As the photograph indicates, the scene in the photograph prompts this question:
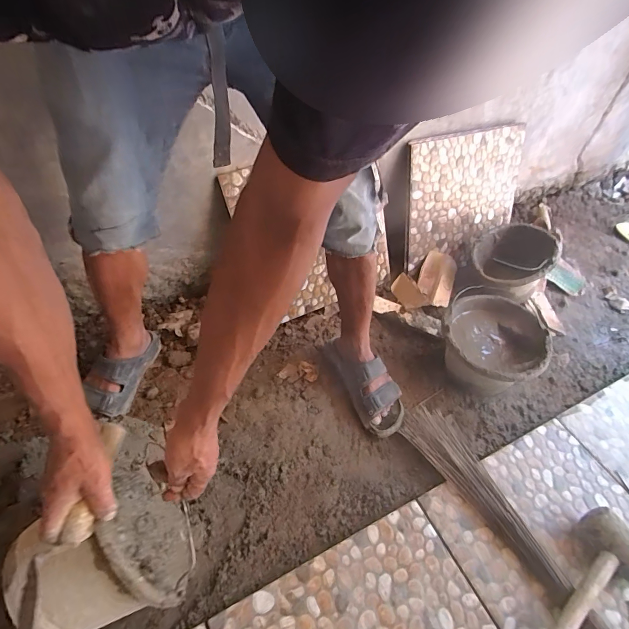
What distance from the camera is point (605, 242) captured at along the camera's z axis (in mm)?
1361

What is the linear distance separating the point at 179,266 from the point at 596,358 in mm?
1131

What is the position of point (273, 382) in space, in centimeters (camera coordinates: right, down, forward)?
(-9.7, 16.2, 87.2)

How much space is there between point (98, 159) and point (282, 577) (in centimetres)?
67.9

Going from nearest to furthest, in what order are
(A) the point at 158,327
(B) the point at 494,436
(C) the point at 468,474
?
1. (C) the point at 468,474
2. (B) the point at 494,436
3. (A) the point at 158,327

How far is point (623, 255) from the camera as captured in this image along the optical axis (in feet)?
4.388

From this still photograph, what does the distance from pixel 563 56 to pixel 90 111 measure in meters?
1.143

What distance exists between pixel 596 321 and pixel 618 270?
0.301 m

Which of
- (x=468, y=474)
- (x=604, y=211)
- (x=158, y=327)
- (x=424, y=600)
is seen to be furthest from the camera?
(x=604, y=211)

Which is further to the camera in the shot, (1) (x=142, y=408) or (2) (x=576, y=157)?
(2) (x=576, y=157)

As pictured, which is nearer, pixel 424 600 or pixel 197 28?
pixel 197 28

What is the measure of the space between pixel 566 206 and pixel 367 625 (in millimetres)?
1609

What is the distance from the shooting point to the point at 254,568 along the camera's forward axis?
0.617 metres

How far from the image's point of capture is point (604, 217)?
58.19 inches

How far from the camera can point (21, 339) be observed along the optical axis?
33.7 cm

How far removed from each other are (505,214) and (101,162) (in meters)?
1.127

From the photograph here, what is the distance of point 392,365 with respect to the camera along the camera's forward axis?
3.172 ft

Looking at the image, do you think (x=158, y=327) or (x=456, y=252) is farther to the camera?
(x=456, y=252)

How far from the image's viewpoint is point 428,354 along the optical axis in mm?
969

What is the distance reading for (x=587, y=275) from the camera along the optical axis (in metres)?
1.224

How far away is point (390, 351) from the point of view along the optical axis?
3.253 ft

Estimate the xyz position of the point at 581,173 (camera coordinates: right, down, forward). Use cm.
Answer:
(100.6, -52.9, 141.8)

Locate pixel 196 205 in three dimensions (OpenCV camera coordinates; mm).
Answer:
(-263, -242, 846)
